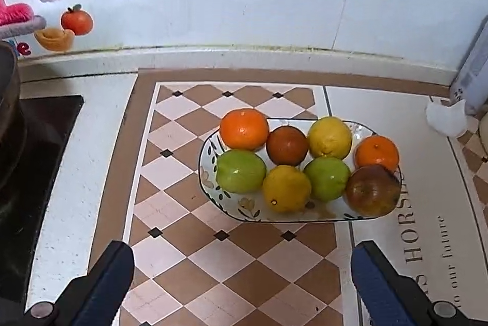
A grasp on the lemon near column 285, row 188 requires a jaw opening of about 2.2 in.
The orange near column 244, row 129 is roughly 2.5 in across.
